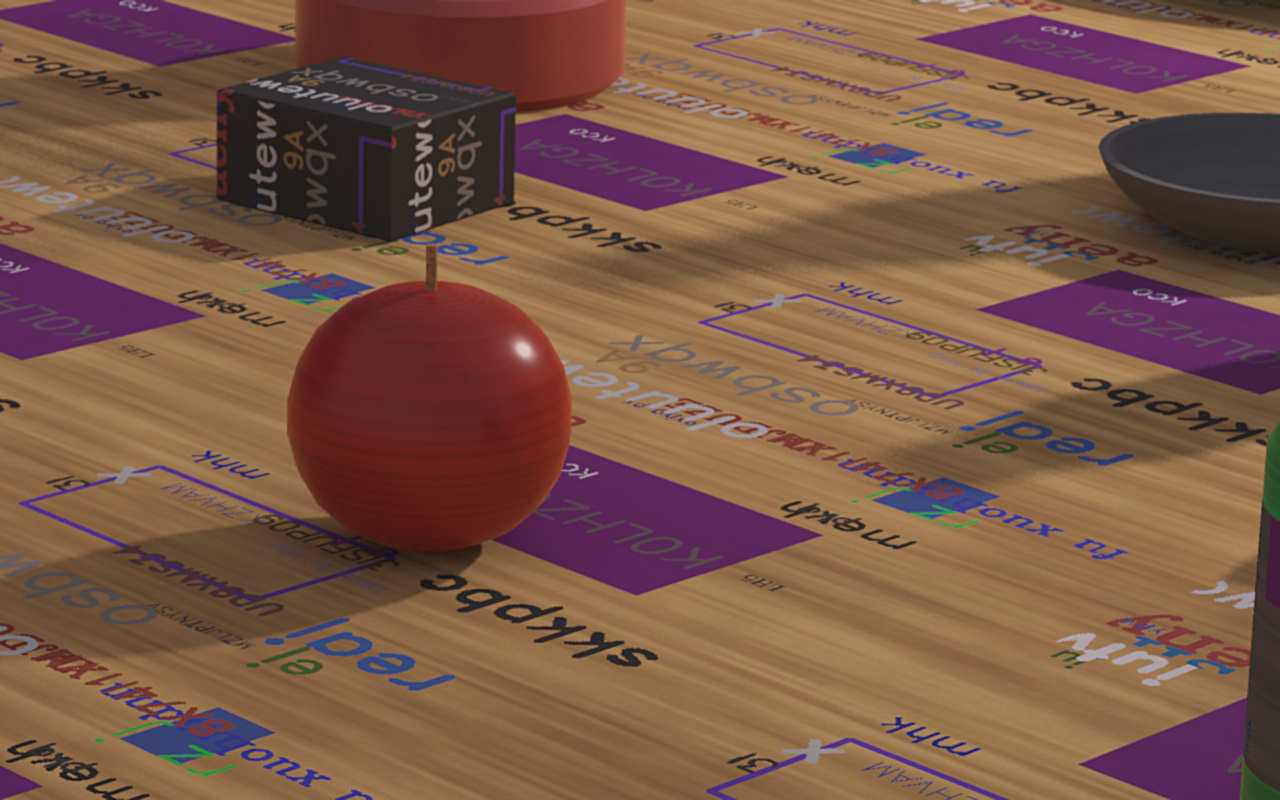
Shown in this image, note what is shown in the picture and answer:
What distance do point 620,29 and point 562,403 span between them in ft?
1.39

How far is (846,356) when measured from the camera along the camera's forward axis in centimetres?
110.8

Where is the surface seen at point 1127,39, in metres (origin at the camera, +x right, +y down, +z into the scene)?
(0.161, -0.119, 1.450)

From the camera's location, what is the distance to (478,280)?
3.816 ft

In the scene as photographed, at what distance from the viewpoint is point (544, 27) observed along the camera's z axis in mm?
1327

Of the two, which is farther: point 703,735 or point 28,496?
point 28,496

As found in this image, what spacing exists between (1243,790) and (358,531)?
221 mm

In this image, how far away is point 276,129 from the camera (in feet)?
3.97

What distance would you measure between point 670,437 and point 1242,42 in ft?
1.53

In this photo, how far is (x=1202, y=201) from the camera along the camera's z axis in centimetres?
118.4

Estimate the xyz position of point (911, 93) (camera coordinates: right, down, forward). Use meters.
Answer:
(0.085, -0.096, 1.371)

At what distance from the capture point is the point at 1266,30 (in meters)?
1.47

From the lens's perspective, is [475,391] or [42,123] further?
[42,123]

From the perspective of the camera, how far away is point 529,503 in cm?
95.1

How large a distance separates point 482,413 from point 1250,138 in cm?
40.1

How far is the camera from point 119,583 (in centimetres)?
93.9

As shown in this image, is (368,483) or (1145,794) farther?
(368,483)
